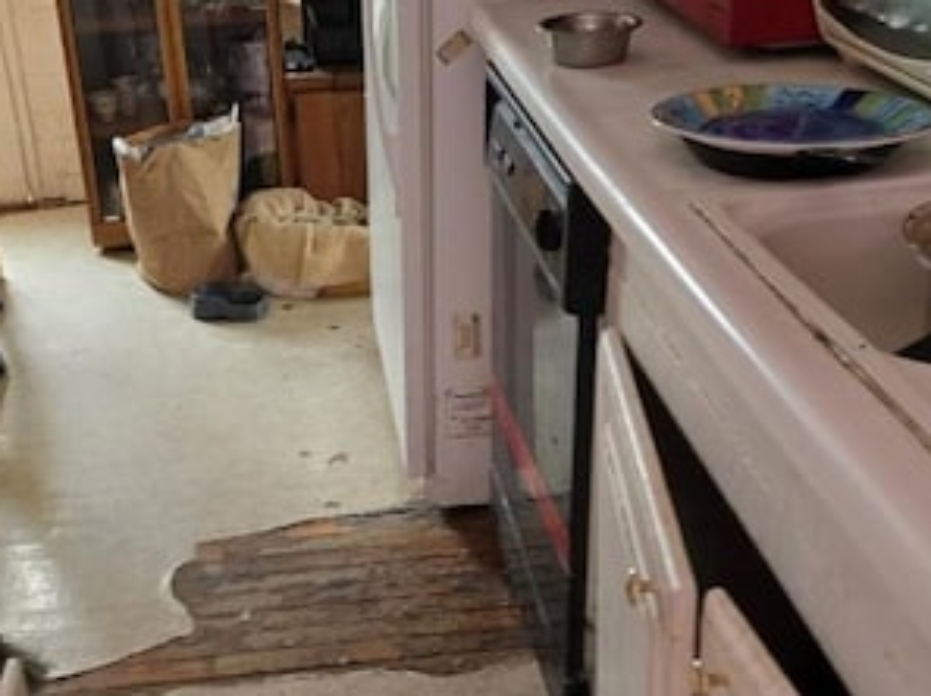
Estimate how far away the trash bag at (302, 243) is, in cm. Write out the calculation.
Edges: (236, 242), (369, 242)
Physical span ≈ 35.4 cm
Span in pixels = 369 - 236 = 133 px
Focal length ≈ 1320 px
Distance = focal length * physical span / span in pixels = 1320 * 35.4 / 133 = 351.3 cm
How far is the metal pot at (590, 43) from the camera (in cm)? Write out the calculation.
Edges: (537, 25), (642, 25)
Physical span ≈ 13.5 cm
Span in pixels = 642 - 537 = 105 px
Distance = focal length * physical span / span in pixels = 1320 * 13.5 / 105 = 169.7 cm
